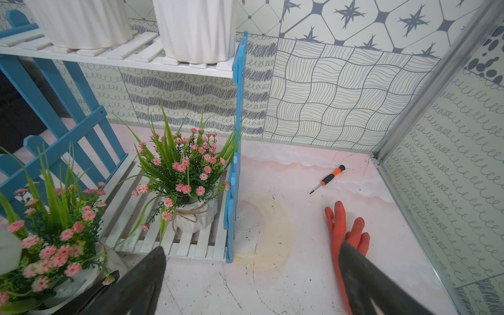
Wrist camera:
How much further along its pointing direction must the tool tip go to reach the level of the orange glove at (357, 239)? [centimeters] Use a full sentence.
The remaining forward travel before the fingers are even with the orange glove at (357, 239) is 17.0 cm.
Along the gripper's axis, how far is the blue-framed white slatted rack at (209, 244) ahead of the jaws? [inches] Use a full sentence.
The along-axis distance from the fingertips to the blue-framed white slatted rack at (209, 244) works out to 6.3 in.
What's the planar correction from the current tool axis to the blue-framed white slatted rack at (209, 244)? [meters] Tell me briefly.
The gripper should go 0.076 m left and 0.197 m down.
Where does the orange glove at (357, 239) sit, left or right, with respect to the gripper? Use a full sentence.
In this image, the orange glove at (357, 239) sits on the gripper's right.
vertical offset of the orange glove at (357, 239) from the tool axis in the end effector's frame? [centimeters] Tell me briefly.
Move the gripper 19.3 cm down.
